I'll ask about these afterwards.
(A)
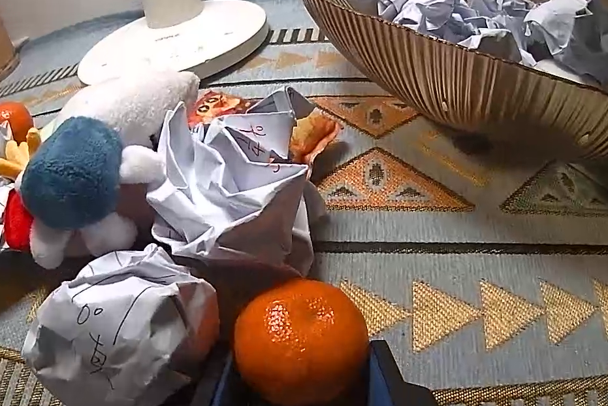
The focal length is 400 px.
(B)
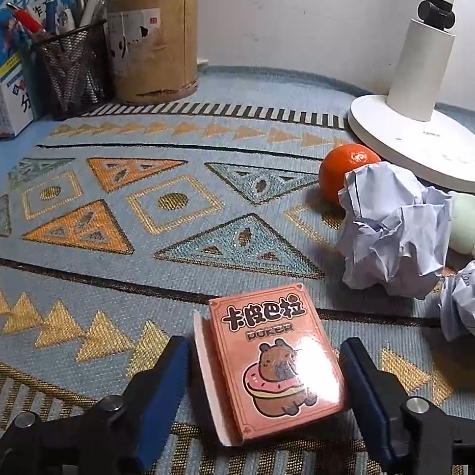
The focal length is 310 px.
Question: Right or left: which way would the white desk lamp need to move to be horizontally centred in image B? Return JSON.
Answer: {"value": "left"}

